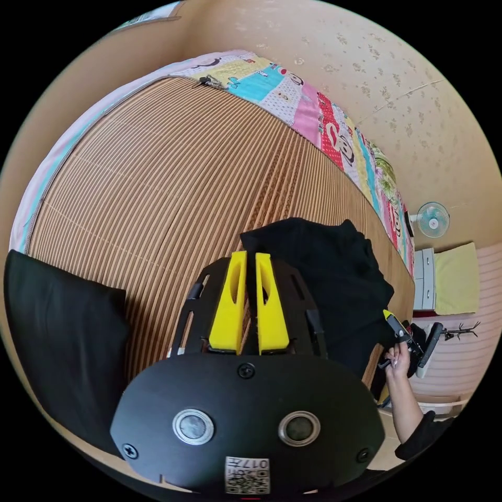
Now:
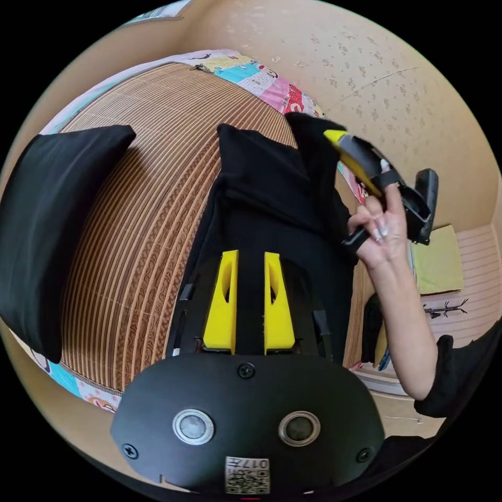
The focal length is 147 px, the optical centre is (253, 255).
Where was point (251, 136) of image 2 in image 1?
[292, 232]
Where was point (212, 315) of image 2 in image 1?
moved
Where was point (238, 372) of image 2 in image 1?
on the gripper
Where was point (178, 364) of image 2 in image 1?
on the gripper
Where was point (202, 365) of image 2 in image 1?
on the gripper
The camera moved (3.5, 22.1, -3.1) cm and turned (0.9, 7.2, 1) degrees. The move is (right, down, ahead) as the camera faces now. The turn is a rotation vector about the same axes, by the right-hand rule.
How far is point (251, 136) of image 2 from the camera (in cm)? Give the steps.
In image 1: (292, 232)
Lens distortion: too large to triangulate
Depth ≈ 25.3 cm
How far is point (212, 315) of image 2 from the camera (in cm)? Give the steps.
In image 1: it moved, so can't triangulate
Depth ≈ 7.2 cm
